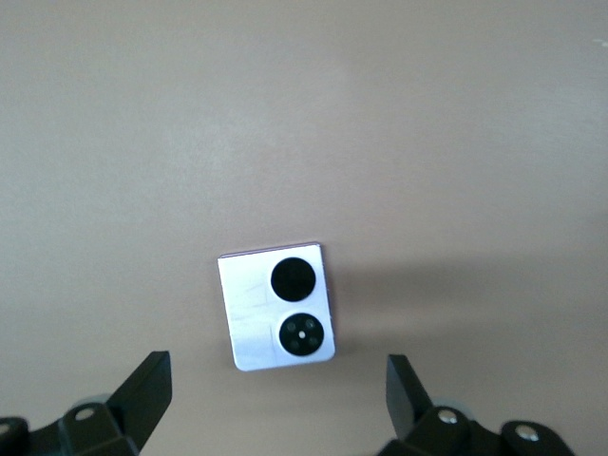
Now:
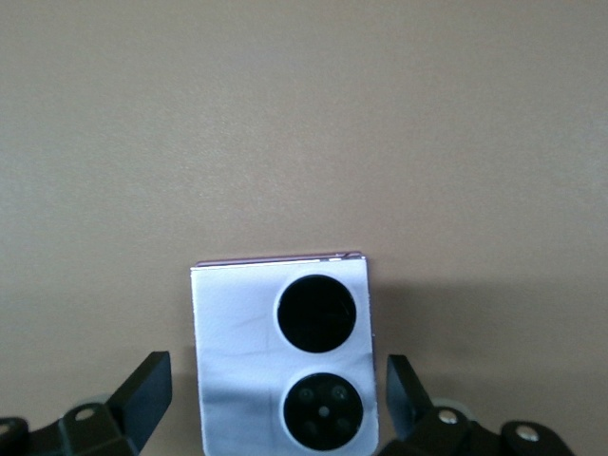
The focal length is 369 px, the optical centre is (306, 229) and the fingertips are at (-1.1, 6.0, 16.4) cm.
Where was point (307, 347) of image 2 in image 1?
[289, 299]
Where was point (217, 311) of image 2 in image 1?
[236, 282]
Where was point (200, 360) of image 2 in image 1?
[229, 312]
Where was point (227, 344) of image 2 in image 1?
[243, 301]
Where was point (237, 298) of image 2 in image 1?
[247, 274]
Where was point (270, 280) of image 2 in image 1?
[265, 262]
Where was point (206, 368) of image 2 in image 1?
[232, 316]
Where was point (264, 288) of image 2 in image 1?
[262, 267]
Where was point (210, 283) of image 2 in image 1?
[230, 267]
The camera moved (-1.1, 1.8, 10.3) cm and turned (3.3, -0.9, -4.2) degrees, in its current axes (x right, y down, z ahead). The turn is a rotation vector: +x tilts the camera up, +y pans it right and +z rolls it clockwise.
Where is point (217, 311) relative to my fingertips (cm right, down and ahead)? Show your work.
Same point in image 1: (236, 282)
Lens distortion: small
Without the rotation = (236, 282) rotated by (-3.3, 0.9, 4.2) degrees = (237, 299)
Shift in x = 237 - 217 = 20 px
Pixels from centre = 237 - 306 = -69 px
Depth = (focal length · move right - pixels from centre · move ahead) / shift = (369 · (-1.1) - (-69) · 10.3) / 20 = (-405.9 - (-710.7)) / 20 = 304.8 / 20 = 15.2 cm
Right of the camera = (x - centre x) · depth / focal length = (217 - 306) · 15.2 / 369 = -3.7 cm
Down from the camera = (y - centre y) · depth / focal length = (311 - 229) · 15.2 / 369 = 3.4 cm
From the fingertips = (right, down, depth) - fingertips = (-3.7, 3.4, 15.2) - (-1.1, 6.0, 16.4) = (-2.6, -2.6, -1.2) cm
Between the fingers? no
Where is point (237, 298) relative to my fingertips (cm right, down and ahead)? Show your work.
Same point in image 1: (247, 274)
Lens distortion: small
Without the rotation = (247, 274) rotated by (-3.3, 0.9, 4.2) degrees = (249, 291)
Shift in x = 249 - 237 = 12 px
Pixels from centre = 249 - 306 = -57 px
Depth = (focal length · move right - pixels from centre · move ahead) / shift = (369 · (-1.1) - (-57) · 10.3) / 12 = (-405.9 - (-587.1)) / 12 = 181.2 / 12 = 15.1 cm
Right of the camera = (x - centre x) · depth / focal length = (237 - 306) · 15.1 / 369 = -2.8 cm
Down from the camera = (y - centre y) · depth / focal length = (298 - 229) · 15.1 / 369 = 2.8 cm
From the fingertips = (right, down, depth) - fingertips = (-2.8, 2.8, 15.1) - (-1.1, 6.0, 16.4) = (-1.7, -3.2, -1.3) cm
Between the fingers? no
